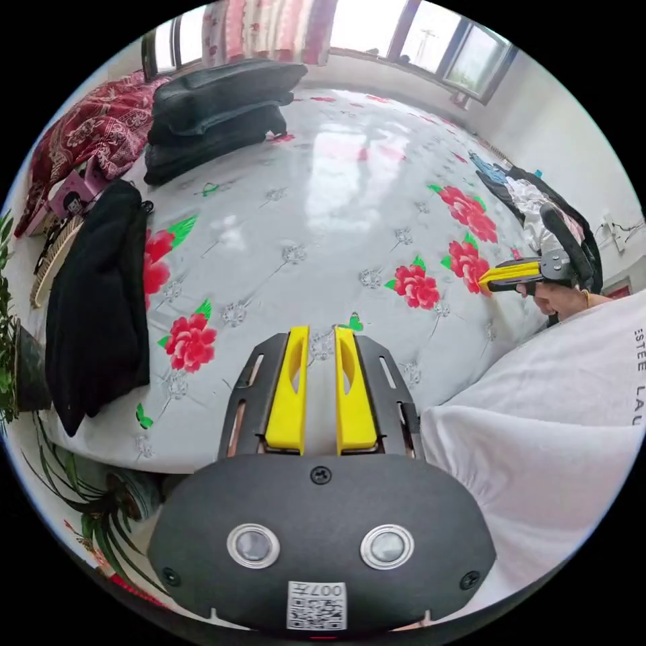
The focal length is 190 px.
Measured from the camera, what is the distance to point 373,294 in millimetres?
257

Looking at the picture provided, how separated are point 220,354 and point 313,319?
126mm

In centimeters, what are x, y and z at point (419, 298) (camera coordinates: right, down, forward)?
(14.3, -4.6, 26.4)

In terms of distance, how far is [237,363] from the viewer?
211mm

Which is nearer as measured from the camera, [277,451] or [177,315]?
[277,451]

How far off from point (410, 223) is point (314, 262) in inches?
8.35

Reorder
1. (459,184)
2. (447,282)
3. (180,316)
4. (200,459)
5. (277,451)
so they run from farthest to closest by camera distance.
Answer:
(459,184) → (447,282) → (180,316) → (200,459) → (277,451)

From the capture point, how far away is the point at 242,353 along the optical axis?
215 mm

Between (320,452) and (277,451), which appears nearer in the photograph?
(277,451)

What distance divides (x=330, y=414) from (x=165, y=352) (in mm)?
234

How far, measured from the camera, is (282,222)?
27.4 cm

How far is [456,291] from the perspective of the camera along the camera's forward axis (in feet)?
0.910

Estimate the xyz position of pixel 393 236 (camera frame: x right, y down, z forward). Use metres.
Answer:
(0.118, -0.158, 0.292)

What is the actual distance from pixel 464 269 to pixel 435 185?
27.6 cm

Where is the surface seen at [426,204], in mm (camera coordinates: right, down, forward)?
(226, -275, 332)

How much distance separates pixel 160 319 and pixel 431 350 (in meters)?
0.392

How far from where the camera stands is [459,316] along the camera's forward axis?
264 millimetres

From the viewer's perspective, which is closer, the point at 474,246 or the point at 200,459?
the point at 200,459

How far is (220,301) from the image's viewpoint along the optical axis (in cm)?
23.0

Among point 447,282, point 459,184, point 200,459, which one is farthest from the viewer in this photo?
point 459,184

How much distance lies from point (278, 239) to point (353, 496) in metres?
0.300

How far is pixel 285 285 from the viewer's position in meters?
0.246

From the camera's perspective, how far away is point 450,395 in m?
0.229
